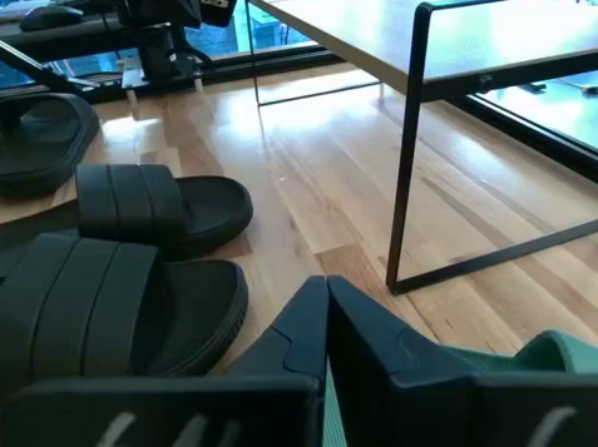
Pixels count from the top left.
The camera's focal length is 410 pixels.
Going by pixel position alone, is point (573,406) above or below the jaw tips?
below

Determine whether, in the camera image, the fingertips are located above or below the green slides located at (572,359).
above

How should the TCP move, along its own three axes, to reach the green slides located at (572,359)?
right 10.5 cm; down 5.7 cm; forward 4.2 cm

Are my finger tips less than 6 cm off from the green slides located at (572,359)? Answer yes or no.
no

